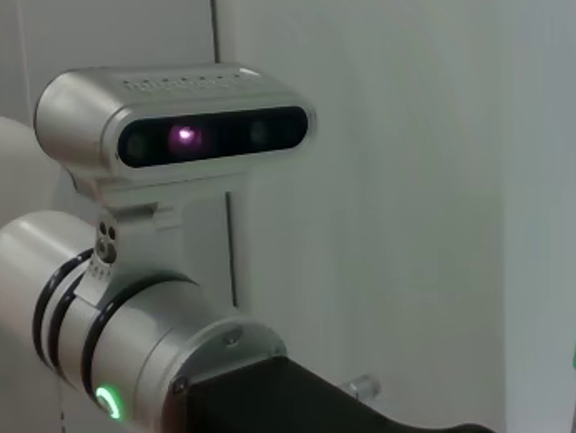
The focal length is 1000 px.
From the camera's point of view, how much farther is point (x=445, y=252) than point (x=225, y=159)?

1.01m

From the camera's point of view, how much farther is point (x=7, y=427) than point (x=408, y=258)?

0.85m

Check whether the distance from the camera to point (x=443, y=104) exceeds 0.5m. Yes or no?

yes

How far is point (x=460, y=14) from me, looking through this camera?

1.24m

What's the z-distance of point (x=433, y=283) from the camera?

1.37m

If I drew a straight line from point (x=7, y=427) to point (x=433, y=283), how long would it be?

1.27m

